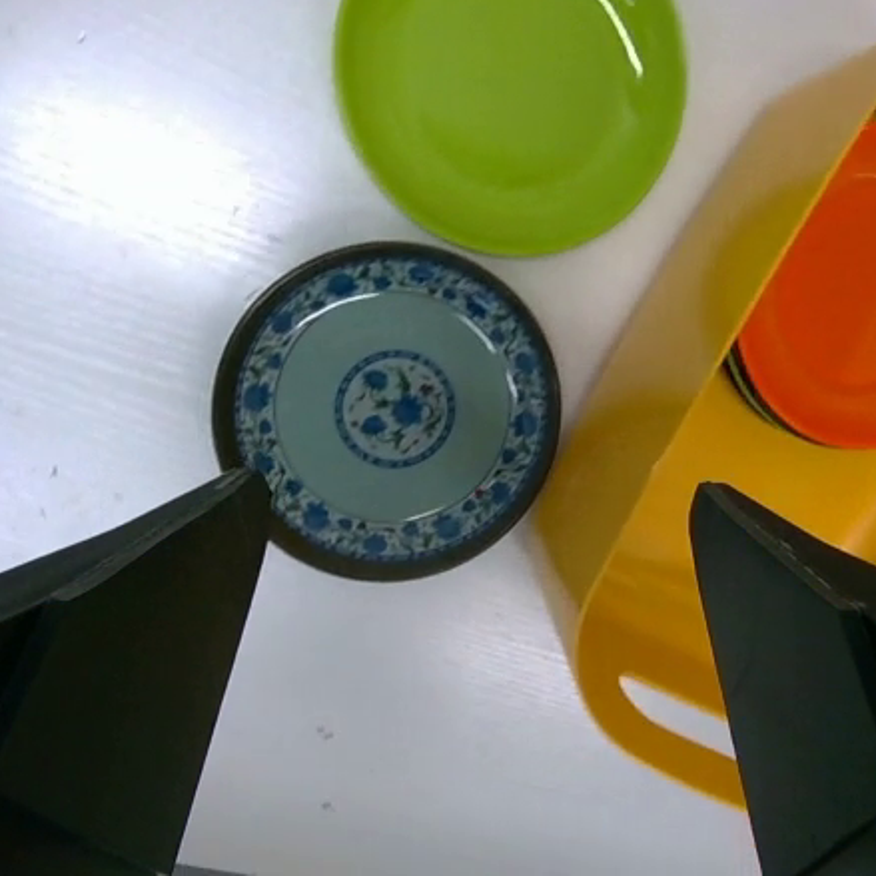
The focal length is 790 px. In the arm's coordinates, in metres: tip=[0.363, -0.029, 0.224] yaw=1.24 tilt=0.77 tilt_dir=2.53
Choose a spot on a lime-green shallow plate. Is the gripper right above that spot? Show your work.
Lime-green shallow plate: at (511, 78)
Going straight down, the gripper lands at: (374, 371)
Gap right in the image ≈ 0.059 m
Gap up in the image ≈ 0.126 m
Image right, in the arm's axes = (cos(yaw), sin(yaw)) = (cos(1.24), sin(1.24)) = (0.325, 0.946)
Image up, in the arm's axes = (-sin(yaw), cos(yaw)) = (-0.946, 0.325)
Move = gap right * image right + gap up * image up = 0.059 * (0.325, 0.946) + 0.126 * (-0.946, 0.325) = (-0.100, 0.097) m
Goal = tip + move = (0.363, -0.029) + (-0.100, 0.097) = (0.263, 0.068) m
Length of the move = sqrt((-0.100)^2 + 0.097^2) = 0.139 m
Lined up (within 0.02 m)? 0.139 >= 0.02, so no
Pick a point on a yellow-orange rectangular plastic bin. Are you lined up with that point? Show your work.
Yellow-orange rectangular plastic bin: at (657, 459)
Going straight down, the gripper lands at: (374, 371)
Gap right in the image ≈ 0.082 m
Gap up in the image ≈ -0.018 m
Image right, in the arm's axes = (cos(yaw), sin(yaw)) = (cos(1.24), sin(1.24)) = (0.325, 0.946)
Image up, in the arm's axes = (-sin(yaw), cos(yaw)) = (-0.946, 0.325)
Move = gap right * image right + gap up * image up = 0.082 * (0.325, 0.946) + (-0.018) * (-0.946, 0.325) = (0.044, 0.072) m
Goal = tip + move = (0.363, -0.029) + (0.044, 0.072) = (0.407, 0.043) m
Length of the move = sqrt(0.044^2 + 0.072^2) = 0.084 m
Lined up (within 0.02 m)? 0.084 >= 0.02, so no
